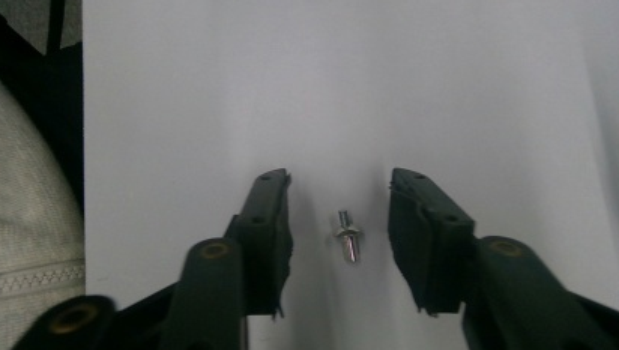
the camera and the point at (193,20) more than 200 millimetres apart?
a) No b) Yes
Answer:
a
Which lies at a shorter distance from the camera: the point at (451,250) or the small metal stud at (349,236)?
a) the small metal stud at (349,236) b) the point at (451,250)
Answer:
b
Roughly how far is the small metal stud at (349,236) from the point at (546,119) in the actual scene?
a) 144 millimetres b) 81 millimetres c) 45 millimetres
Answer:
b
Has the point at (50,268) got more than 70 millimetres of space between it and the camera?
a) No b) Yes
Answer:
b
